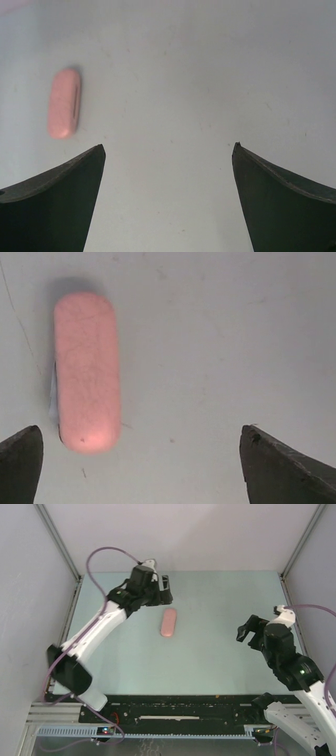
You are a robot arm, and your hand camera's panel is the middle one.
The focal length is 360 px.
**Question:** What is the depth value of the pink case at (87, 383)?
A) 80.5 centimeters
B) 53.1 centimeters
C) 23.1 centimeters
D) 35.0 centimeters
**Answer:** D) 35.0 centimeters

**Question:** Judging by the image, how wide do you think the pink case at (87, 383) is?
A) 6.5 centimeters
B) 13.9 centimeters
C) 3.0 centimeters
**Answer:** A) 6.5 centimeters

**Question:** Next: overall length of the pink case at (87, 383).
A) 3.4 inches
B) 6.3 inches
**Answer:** B) 6.3 inches

